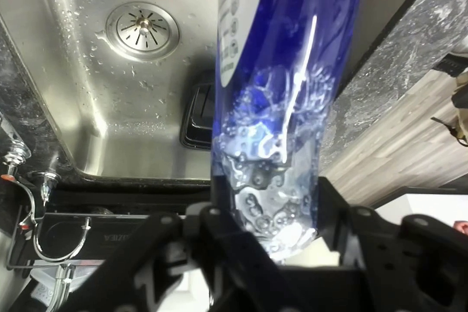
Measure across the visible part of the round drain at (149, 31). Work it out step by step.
Physical size ≈ 11.3 cm
Edge pixels: (106, 30), (178, 32)
Apparent size = √((178 - 106)² + (32 - 30)²) = 72 px
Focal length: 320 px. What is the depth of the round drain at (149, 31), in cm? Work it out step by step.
Distance from the camera = focal length · physical size / apparent size = 320 · 11.3 / 72 = 50.2 cm
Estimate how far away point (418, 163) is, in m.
2.745
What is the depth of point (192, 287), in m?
0.622
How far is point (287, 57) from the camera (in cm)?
15.1
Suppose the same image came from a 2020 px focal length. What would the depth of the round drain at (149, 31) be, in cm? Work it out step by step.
Distance from the camera = focal length · physical size / apparent size = 2020 · 11.3 / 72 = 317.0 cm
